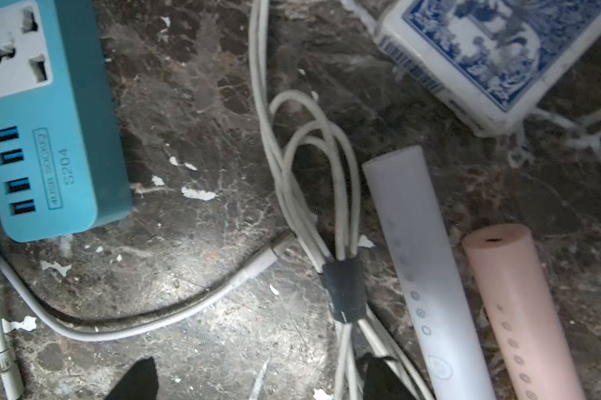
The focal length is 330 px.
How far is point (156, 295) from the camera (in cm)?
17.9
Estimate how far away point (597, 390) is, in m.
0.155
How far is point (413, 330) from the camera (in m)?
0.163
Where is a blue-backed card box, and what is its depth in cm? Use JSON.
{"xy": [529, 0], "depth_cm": 12.6}
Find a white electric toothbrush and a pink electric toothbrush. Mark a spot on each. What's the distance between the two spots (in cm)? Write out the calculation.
White electric toothbrush: at (421, 272), depth: about 13.9 cm
Pink electric toothbrush: at (519, 344), depth: about 13.8 cm
Difference in the image plane: about 4.9 cm
Depth difference = 13.9 - 13.8 = 0.1 cm
Total distance = sqrt(difference in the image plane^2 + depth difference^2) = sqrt(4.9^2 + 0.1^2) = 4.9 cm
